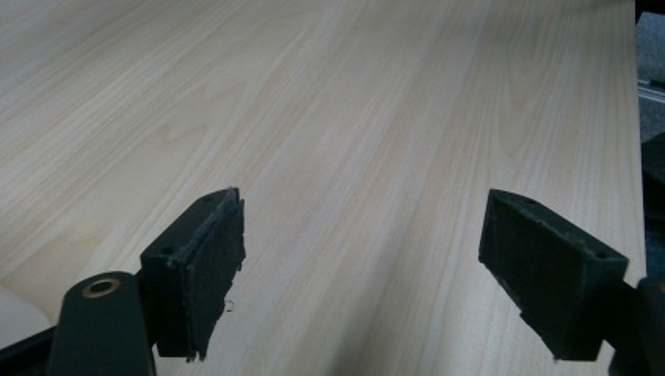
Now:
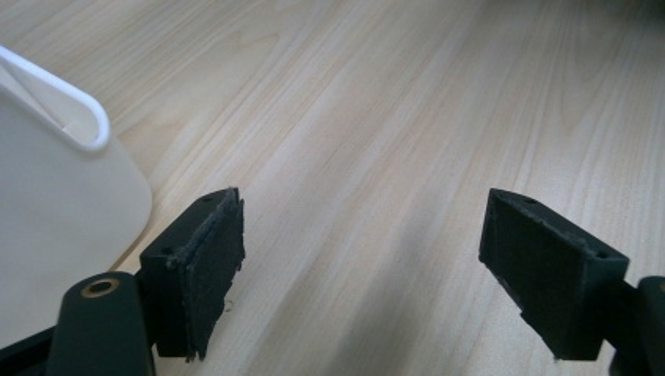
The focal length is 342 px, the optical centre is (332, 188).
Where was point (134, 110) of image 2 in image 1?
[50, 224]
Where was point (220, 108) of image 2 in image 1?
[142, 216]
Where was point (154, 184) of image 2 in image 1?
hidden
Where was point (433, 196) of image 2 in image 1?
[359, 302]
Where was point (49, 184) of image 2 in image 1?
out of view
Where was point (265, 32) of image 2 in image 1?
[193, 125]
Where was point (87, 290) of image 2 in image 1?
on the gripper
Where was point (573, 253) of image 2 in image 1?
on the gripper
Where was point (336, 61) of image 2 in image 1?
[264, 154]
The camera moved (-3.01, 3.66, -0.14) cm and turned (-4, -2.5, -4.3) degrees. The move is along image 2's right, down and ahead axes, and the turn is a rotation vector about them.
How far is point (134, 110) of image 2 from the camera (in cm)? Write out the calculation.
Same point in image 1: (50, 224)
Lens distortion: small
Without the rotation = (50, 224) rotated by (4, 2.5, 4.3) degrees = (74, 179)
Parallax in y = 179 - 110 = 69 px
Pixels from centre = 179 - 188 = -9 px
Depth = (focal length * move down - pixels from centre * move ahead) / parallax = (342 * 3.66 - (-9) * (-0.14)) / 69 = (1251.72 - 1.26) / 69 = 1250.46 / 69 = 18.1 cm
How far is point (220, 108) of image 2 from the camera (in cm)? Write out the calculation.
Same point in image 1: (142, 216)
Lens distortion: small
Without the rotation = (142, 216) rotated by (4, 2.5, 4.3) degrees = (161, 178)
Parallax in y = 178 - 108 = 70 px
Pixels from centre = 178 - 188 = -10 px
Depth = (focal length * move down - pixels from centre * move ahead) / parallax = (342 * 3.66 - (-10) * (-0.14)) / 70 = (1251.72 - 1.4) / 70 = 1250.32 / 70 = 17.9 cm
